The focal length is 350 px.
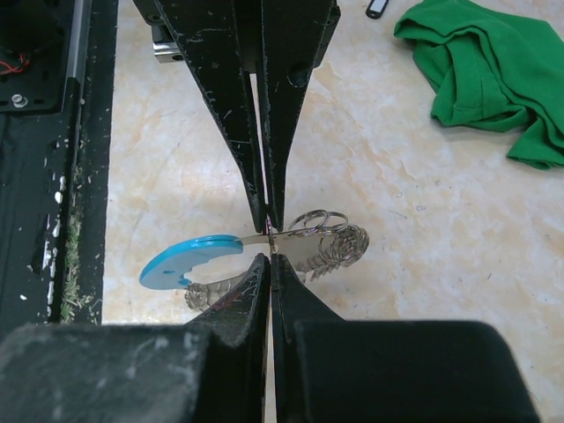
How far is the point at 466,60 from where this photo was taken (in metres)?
0.364

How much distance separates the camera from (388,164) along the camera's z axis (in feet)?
1.210

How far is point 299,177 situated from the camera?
1.168ft

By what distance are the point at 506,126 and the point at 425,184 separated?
11.7cm

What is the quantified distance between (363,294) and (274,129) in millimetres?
229

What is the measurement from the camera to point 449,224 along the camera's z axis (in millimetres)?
348

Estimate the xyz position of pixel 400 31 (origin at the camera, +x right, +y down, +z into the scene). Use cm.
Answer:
(14.1, -21.7, 40.6)

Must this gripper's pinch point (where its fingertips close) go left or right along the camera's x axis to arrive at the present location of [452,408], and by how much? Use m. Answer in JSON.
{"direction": "right", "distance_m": 0.018}

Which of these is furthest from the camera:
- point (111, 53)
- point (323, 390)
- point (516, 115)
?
point (111, 53)

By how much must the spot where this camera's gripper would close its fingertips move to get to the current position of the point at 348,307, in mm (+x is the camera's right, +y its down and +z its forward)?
(64, 64, 163)

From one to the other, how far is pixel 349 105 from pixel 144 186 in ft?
0.786

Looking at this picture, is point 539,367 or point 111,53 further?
point 111,53

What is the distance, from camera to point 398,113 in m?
0.394

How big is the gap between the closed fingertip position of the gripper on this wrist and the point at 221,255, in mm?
41

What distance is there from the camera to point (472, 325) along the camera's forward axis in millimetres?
35

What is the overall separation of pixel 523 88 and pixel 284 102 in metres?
0.368

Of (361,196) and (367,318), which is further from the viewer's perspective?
(361,196)

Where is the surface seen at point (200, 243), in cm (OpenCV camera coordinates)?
(-3.8, 1.4, 16.3)

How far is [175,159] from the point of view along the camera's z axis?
355mm

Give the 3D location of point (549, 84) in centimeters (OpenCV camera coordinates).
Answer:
(28.6, -13.9, 36.5)

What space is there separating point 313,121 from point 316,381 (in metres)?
0.372

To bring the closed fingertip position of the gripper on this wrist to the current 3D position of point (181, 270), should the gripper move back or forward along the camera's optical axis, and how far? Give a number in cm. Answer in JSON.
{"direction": "forward", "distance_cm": 5.2}

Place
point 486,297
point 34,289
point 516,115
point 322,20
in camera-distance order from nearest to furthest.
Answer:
1. point 322,20
2. point 34,289
3. point 486,297
4. point 516,115

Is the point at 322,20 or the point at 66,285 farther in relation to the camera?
the point at 66,285

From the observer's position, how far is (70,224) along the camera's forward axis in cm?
33.7

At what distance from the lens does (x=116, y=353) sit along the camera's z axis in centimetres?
3.2

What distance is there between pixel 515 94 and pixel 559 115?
4.8 centimetres
